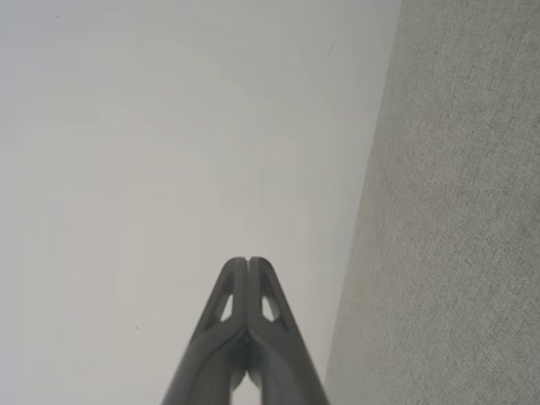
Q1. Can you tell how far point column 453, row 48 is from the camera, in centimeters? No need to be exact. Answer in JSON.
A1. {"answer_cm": 23}

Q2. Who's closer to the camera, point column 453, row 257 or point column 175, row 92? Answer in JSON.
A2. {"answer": "point column 453, row 257"}

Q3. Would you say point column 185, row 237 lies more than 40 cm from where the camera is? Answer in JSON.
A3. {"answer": true}

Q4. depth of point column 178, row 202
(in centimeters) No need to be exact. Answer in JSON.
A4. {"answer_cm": 54}

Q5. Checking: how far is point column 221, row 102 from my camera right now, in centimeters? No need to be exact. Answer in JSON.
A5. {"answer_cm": 50}

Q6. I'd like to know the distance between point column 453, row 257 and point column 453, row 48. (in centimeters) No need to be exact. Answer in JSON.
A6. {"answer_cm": 12}

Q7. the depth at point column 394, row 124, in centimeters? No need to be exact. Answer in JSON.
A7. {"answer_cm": 32}

